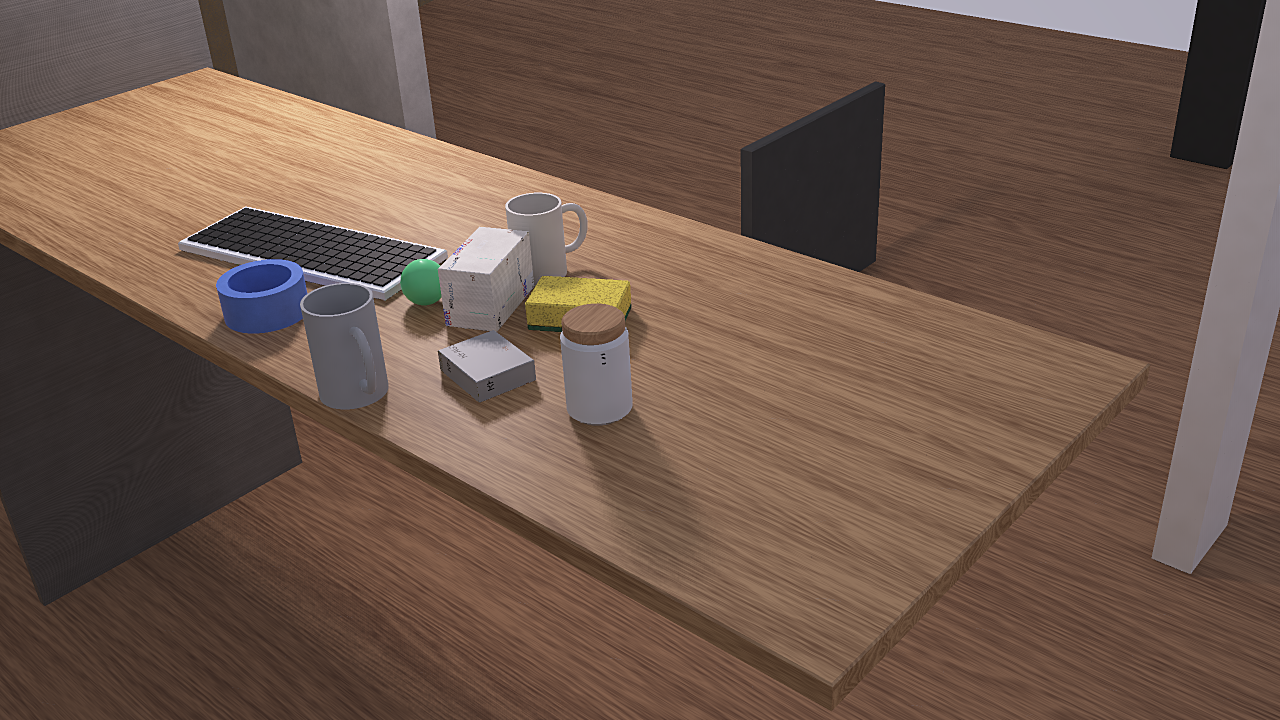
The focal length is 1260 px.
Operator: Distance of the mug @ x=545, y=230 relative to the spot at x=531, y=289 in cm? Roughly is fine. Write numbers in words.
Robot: eight centimetres
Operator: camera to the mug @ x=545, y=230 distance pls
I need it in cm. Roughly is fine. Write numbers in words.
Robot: one hundred fifty-five centimetres
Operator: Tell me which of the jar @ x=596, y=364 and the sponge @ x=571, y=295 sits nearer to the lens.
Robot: the jar
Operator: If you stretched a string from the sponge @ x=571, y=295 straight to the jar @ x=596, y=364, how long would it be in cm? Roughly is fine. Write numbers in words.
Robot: twenty-three centimetres
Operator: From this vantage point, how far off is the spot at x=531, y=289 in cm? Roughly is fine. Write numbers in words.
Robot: one hundred fifty-seven centimetres
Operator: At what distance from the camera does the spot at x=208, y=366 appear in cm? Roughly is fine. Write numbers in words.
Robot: two hundred sixty-six centimetres
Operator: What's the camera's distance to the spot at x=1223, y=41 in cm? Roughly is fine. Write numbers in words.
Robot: three hundred ninety-seven centimetres
